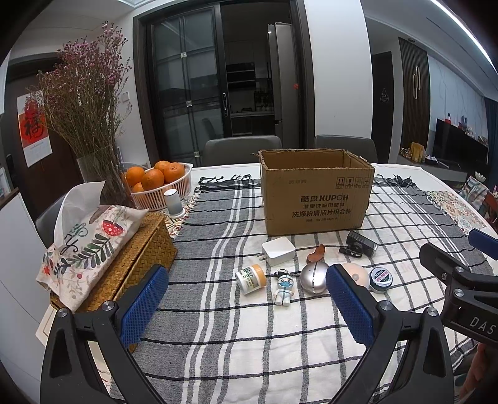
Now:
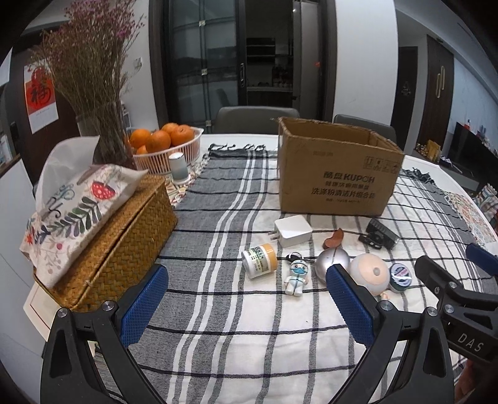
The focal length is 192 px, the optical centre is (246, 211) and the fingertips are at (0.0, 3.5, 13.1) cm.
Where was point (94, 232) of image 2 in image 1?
[108, 264]
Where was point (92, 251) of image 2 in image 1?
[108, 280]
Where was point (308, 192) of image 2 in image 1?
[289, 216]
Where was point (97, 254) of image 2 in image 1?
[113, 282]
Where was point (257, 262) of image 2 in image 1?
[248, 280]
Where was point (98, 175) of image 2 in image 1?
[107, 215]
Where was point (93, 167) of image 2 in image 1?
[101, 207]
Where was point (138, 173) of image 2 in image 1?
[141, 212]
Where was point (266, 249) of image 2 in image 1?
[255, 269]
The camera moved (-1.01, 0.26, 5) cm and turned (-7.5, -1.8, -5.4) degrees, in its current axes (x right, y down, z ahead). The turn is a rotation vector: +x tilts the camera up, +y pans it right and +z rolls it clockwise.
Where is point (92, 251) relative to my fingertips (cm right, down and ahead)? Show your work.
Match in image 1: (108, 280)
Lens distortion: large, but it has little effect on this depth
Corrected for the turn = (108, 280) rotated by (7.5, 1.8, 5.4) degrees = (117, 240)
Parallax in x = 117 − 92 = 25 px
Pixels from centre = 117 − 246 = -129 px
Depth = (focal length × move right − pixels from centre × move ahead) / parallax = (192 × (-1.01) − (-129) × 5) / 25 = (-193.92 − (-645)) / 25 = 451.08 / 25 = 18.0 cm
Right of the camera ≈ -19.5 cm
Down from the camera ≈ 5.1 cm
From the fingertips = (right, down, depth) − fingertips = (-19.5, 5.1, 18.0) − (0.0, 3.5, 13.1) = (-19.5, 1.6, 4.9) cm
If I closed now, would that point be between the fingertips? no
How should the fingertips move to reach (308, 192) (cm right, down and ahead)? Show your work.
Match in image 1: (289, 216)
Lens distortion: too large to triangulate
Depth ≈ 32.2 cm
Right of the camera ≈ 10.8 cm
Down from the camera ≈ -3.4 cm
From the fingertips = (right, down, depth) − fingertips = (10.8, -3.4, 32.2) − (0.0, 3.5, 13.1) = (10.8, -6.9, 19.1) cm
If I closed now, would that point be between the fingertips? no
